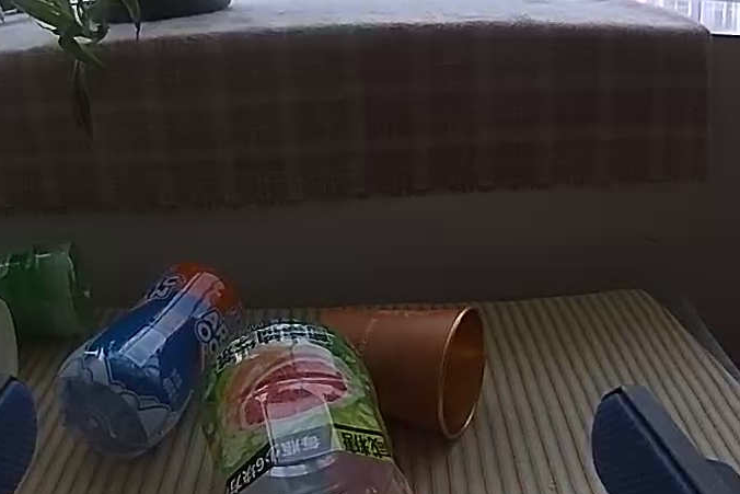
Input: Rotate the picture so its left edge becomes the top. Is the pink-green label at (304, 436) now below or above the blue bottle at (146, 370)?
Output: below
Input: Sweeping your gaze from the left side of the picture, which of the pink-green label at (304, 436) or the blue bottle at (146, 370) would you notice later?
Output: the pink-green label
